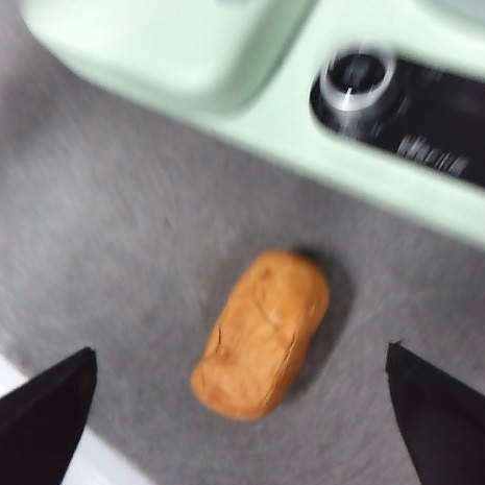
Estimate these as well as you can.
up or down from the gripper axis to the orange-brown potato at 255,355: Down.
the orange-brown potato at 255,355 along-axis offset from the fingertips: 9.0 cm.
